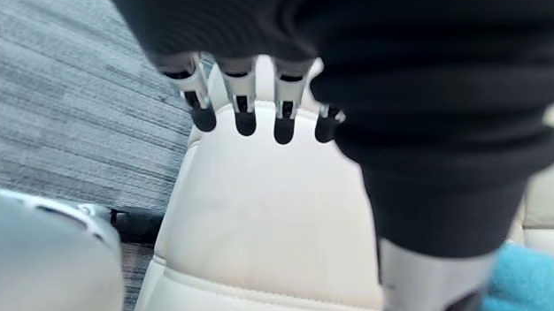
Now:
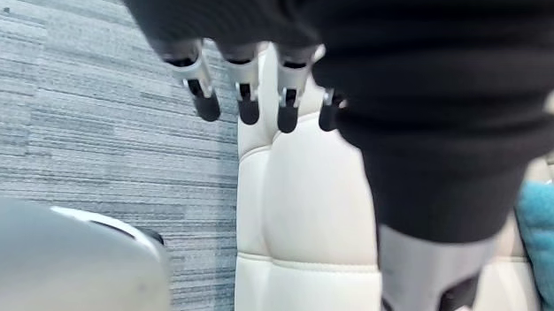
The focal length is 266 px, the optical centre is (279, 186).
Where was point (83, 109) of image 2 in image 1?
[37, 67]
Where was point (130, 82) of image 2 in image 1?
[98, 52]
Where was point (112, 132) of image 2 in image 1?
[61, 96]
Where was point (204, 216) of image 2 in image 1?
[138, 208]
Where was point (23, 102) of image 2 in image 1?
out of view
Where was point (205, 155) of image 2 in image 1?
[159, 142]
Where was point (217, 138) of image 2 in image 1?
[177, 128]
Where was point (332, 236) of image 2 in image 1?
[203, 250]
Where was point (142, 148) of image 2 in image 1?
[88, 120]
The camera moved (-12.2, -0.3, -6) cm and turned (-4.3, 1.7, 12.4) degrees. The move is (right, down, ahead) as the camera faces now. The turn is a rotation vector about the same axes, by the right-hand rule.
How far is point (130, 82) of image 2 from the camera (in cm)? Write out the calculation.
In image 1: (98, 52)
Lens distortion: small
Corrected for the turn = (98, 52) rotated by (4.3, -1.7, -12.4) degrees = (51, 69)
Disparity in x = 51 - 130 = -79 px
Pixels from centre = 51 - 279 = -228 px
Depth = (focal length · move right - pixels from centre · move ahead) / disparity = (266 · (-12.2) - (-228) · (-6)) / (-79) = (-3245.2 - 1368) / (-79) = -4613.2 / (-79) = 58.4 cm
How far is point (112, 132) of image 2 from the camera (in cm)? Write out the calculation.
In image 1: (61, 96)
Lens distortion: small
Corrected for the turn = (61, 96) rotated by (4.3, -1.7, -12.4) degrees = (25, 123)
Disparity in x = 25 - 112 = -87 px
Pixels from centre = 25 - 279 = -254 px
Depth = (focal length · move right - pixels from centre · move ahead) / disparity = (266 · (-12.2) - (-254) · (-6)) / (-87) = (-3245.2 - 1524) / (-87) = -4769.2 / (-87) = 54.8 cm
